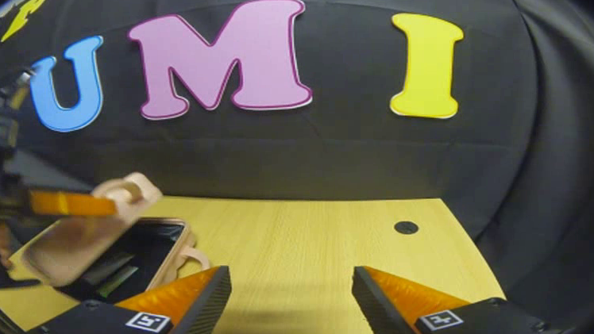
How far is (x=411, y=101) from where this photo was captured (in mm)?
501

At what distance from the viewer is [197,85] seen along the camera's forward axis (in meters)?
0.470

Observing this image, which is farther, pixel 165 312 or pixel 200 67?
pixel 200 67

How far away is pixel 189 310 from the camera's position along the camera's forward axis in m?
0.090

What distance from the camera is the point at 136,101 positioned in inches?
19.00

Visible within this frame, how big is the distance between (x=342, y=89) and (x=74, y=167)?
808mm

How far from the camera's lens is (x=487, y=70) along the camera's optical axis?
45.8cm

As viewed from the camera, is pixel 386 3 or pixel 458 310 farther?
pixel 386 3

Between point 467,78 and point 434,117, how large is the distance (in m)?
0.149

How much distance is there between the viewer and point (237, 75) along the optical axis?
1.531 feet

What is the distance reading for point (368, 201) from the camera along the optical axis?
65.0 cm

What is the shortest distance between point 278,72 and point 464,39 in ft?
1.493

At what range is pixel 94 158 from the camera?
1.794 ft

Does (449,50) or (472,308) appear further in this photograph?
(449,50)

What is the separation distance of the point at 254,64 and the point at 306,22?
0.144 metres

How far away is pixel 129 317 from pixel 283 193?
57.5cm

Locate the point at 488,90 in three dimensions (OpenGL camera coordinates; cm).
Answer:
(48.9, 22.5, -48.2)

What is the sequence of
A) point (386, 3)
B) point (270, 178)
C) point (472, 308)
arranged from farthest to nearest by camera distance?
point (270, 178) > point (386, 3) > point (472, 308)

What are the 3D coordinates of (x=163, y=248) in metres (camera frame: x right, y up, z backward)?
(-0.286, -0.198, -0.464)

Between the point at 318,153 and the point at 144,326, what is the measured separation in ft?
1.719

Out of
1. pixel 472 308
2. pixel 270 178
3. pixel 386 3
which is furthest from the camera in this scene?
pixel 270 178

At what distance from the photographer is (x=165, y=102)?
1.591 feet

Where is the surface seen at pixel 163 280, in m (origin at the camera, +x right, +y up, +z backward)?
(-0.227, -0.219, -0.349)
